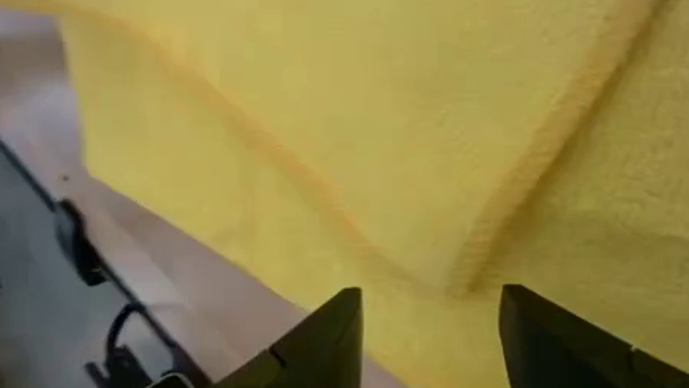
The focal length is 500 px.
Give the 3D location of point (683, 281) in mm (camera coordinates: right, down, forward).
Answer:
(64, 17, 88)

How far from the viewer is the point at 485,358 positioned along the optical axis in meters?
0.127

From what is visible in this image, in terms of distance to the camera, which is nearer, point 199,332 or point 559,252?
point 559,252

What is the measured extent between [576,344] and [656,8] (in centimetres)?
5.8

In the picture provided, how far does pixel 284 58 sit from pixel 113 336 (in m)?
0.228

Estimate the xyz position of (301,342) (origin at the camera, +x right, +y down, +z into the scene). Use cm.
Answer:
(-0.7, 2.3, 7.6)

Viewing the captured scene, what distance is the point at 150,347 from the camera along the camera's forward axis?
306 mm

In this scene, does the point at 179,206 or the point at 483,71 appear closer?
the point at 483,71

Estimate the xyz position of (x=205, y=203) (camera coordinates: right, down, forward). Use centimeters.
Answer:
(-5.6, 0.4, 20.7)

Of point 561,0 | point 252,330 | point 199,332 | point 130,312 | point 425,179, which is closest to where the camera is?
point 561,0

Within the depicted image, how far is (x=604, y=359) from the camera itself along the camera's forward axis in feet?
0.219

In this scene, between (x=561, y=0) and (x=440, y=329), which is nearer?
(x=561, y=0)

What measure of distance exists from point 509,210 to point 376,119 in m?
0.042

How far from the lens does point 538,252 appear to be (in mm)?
109

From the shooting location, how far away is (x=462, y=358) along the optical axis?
5.26 inches

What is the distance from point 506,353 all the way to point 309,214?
8.0cm

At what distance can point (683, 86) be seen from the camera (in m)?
0.081

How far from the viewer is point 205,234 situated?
21.5 cm

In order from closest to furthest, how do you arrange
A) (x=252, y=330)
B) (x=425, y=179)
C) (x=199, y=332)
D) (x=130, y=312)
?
(x=425, y=179)
(x=252, y=330)
(x=199, y=332)
(x=130, y=312)

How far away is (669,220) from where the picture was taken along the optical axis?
0.087m

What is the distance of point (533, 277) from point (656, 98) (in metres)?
0.047

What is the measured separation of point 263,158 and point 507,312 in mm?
99

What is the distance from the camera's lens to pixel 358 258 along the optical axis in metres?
0.150
